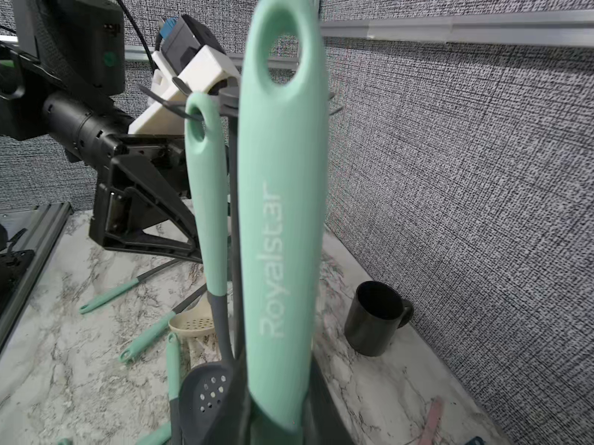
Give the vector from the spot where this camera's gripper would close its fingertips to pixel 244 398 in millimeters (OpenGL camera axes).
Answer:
(-7, 3, 28)

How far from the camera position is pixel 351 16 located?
60.8 centimetres

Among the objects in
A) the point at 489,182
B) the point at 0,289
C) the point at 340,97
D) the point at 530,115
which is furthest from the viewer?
the point at 340,97

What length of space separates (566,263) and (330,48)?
0.666 metres

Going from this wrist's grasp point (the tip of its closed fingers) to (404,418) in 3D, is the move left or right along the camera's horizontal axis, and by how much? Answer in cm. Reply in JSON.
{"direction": "right", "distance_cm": 17.0}

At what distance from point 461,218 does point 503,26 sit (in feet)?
0.842

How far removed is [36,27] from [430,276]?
621 mm

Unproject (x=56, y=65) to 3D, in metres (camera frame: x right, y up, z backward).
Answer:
(-0.177, 0.108, -0.167)

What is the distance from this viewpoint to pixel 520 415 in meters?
0.406

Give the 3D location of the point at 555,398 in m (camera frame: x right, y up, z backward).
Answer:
(0.345, -0.220, -0.370)

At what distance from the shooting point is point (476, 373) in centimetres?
45.7

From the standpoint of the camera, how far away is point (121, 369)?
1.274 feet

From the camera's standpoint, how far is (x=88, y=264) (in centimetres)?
54.0

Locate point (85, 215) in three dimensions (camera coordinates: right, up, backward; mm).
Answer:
(-619, 18, -679)

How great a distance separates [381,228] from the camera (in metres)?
0.628

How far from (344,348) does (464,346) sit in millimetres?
209

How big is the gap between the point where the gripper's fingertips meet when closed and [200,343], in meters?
0.418

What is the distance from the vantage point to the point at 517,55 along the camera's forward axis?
353 millimetres

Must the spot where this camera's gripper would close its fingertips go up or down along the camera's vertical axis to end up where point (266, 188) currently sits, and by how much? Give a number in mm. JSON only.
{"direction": "up", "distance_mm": 55}

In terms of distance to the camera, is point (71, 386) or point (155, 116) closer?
point (155, 116)

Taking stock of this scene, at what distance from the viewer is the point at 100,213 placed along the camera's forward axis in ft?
0.495

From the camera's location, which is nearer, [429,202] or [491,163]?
[491,163]

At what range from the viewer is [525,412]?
401 millimetres

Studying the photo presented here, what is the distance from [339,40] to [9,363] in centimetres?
92.4

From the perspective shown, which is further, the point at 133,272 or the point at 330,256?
the point at 330,256

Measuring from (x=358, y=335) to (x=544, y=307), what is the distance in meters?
0.256

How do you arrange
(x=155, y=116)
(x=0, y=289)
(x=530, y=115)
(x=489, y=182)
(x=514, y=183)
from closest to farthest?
(x=155, y=116) < (x=530, y=115) < (x=514, y=183) < (x=489, y=182) < (x=0, y=289)
